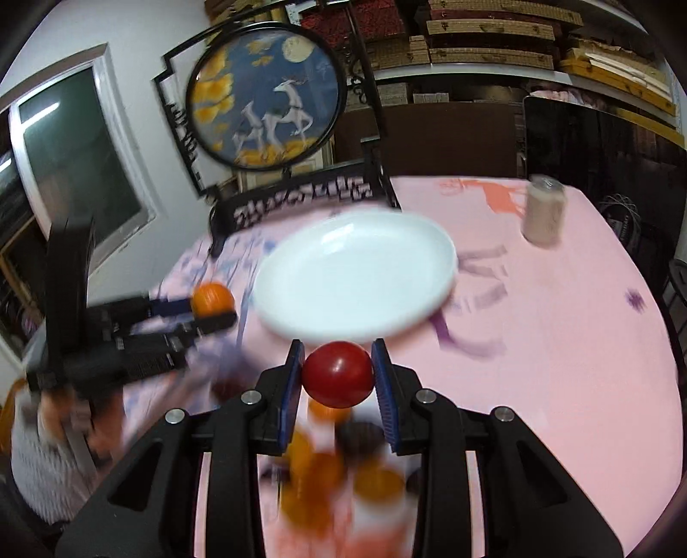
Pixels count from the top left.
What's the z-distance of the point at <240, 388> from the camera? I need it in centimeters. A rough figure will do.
25 cm.
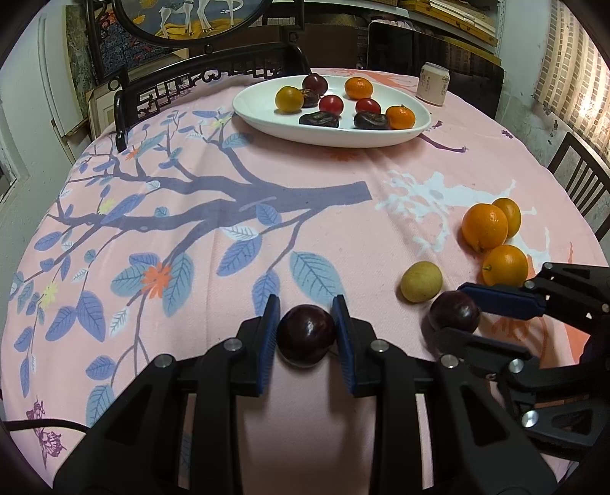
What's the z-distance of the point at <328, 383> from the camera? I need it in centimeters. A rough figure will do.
10 cm.
